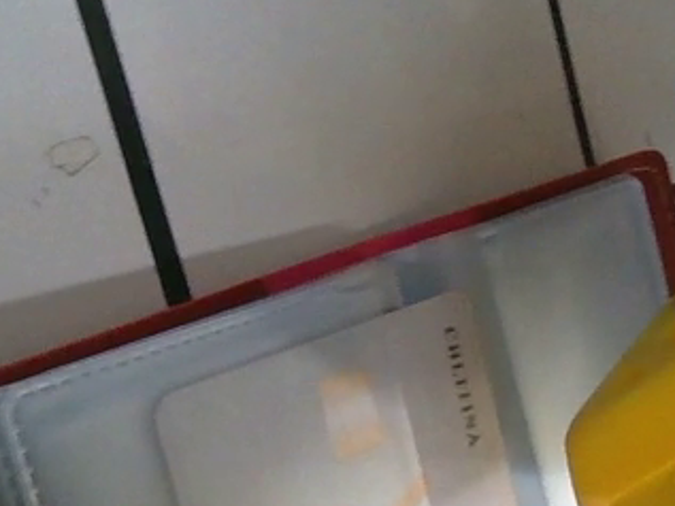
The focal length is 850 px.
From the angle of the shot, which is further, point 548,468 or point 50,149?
point 548,468

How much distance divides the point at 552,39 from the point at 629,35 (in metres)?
0.03

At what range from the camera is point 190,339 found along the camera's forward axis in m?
0.10

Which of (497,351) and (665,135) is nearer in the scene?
(497,351)

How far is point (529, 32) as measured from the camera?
0.17 m

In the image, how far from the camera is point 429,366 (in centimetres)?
11.9

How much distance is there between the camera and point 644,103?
0.626 ft

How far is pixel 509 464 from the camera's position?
5.04 inches

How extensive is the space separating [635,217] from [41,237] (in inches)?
4.31

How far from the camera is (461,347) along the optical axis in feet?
0.41

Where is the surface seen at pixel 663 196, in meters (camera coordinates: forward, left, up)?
(0.175, -0.067, 0.011)

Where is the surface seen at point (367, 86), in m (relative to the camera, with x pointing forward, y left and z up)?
(0.137, -0.005, 0.026)

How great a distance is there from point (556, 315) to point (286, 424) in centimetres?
6.0

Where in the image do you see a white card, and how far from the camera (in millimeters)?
[369, 479], 109 millimeters

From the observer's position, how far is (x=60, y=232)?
0.333 ft

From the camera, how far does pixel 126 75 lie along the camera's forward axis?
0.11 metres

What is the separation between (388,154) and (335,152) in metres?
0.01

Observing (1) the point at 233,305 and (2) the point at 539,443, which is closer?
(1) the point at 233,305
